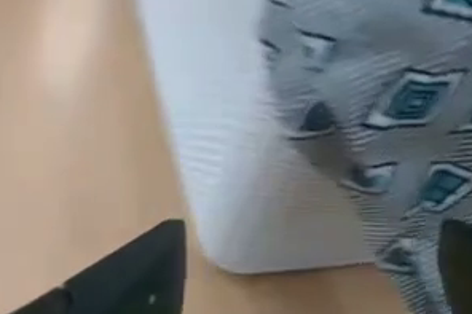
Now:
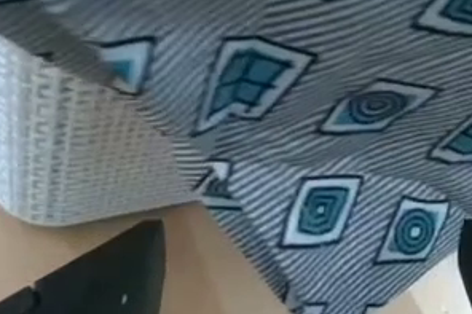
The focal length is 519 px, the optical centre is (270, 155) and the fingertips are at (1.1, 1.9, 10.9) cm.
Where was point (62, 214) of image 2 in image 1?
[250, 265]
